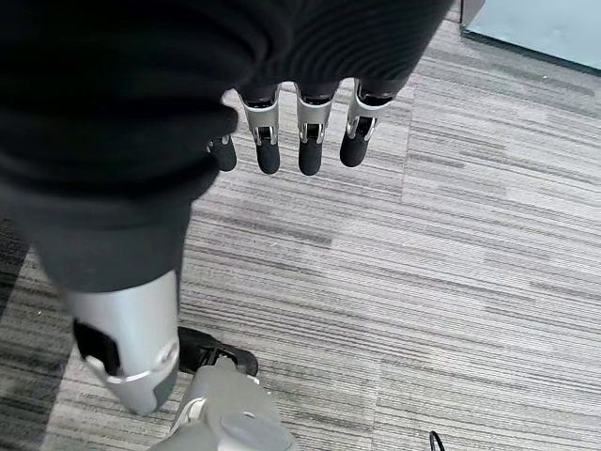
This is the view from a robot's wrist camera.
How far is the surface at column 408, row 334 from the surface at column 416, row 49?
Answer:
0.560 m.
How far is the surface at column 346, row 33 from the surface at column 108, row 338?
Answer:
0.087 m.
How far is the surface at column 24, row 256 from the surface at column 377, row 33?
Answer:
0.656 m.
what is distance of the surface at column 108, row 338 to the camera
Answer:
0.072 m.
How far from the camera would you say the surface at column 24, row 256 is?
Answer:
0.512 m.
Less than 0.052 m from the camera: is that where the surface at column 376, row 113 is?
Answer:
No.
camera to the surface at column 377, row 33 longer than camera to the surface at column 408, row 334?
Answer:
No.
